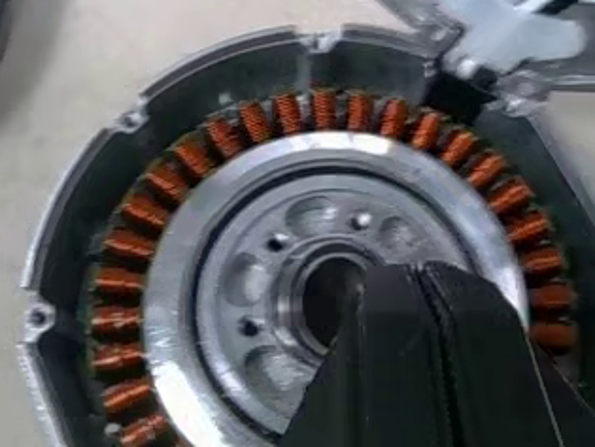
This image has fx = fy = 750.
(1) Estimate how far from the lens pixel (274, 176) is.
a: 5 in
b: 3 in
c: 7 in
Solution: a
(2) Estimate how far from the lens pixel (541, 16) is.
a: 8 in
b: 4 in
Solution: b
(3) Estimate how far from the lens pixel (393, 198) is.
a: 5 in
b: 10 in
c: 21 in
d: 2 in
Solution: a
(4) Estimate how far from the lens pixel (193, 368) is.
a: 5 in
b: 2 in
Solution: a
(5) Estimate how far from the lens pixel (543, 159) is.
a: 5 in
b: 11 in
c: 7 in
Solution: a
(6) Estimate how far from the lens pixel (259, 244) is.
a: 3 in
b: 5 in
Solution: b
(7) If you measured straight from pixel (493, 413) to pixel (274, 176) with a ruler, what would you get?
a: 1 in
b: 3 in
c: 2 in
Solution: b
